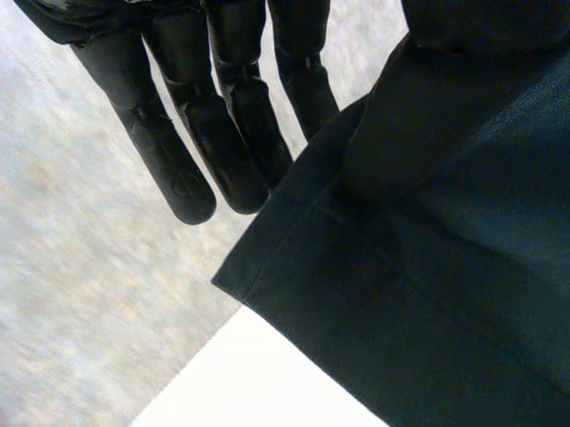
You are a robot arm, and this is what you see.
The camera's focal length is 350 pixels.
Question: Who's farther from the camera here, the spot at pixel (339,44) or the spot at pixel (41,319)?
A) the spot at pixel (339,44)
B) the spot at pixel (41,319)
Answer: A)

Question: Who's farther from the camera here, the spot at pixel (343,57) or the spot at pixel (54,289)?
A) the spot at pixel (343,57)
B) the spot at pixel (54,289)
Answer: A)

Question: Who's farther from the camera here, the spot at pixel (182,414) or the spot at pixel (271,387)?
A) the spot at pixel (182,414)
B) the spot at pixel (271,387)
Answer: A)

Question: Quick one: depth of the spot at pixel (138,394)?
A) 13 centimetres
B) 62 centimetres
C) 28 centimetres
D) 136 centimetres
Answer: B)

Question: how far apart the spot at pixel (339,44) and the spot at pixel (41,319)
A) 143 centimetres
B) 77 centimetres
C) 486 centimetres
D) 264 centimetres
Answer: B)

